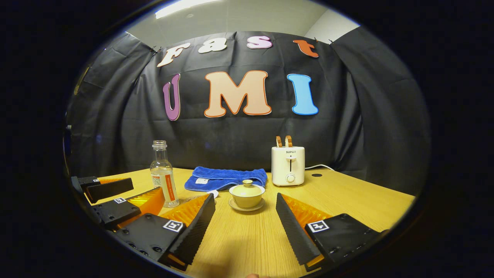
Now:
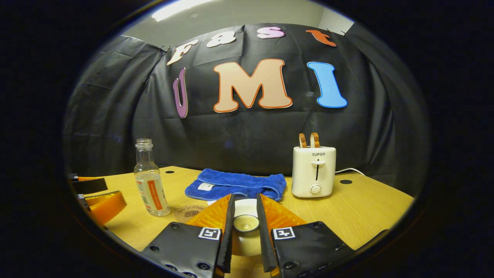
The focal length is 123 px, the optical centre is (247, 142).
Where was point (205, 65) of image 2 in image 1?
[196, 71]
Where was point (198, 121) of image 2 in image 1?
[188, 124]
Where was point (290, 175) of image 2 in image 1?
[269, 169]
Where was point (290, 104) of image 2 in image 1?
[269, 112]
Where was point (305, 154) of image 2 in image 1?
[281, 152]
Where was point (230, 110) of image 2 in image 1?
[219, 116]
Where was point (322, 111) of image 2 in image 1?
[296, 117]
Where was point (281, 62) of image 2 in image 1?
[265, 74]
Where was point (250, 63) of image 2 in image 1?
[238, 73]
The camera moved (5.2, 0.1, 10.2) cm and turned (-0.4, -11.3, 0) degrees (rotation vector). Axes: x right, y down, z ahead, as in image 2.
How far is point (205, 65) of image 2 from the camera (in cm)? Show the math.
In image 1: (196, 71)
Lens distortion: too large to triangulate
Depth ≈ 60.5 cm
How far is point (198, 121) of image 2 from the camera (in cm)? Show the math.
In image 1: (188, 124)
Lens distortion: too large to triangulate
Depth ≈ 64.0 cm
